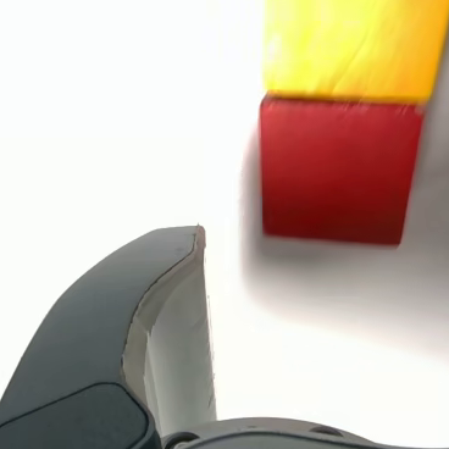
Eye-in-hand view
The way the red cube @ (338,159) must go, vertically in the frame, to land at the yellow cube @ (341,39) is up.
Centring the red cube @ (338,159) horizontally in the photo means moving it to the left.
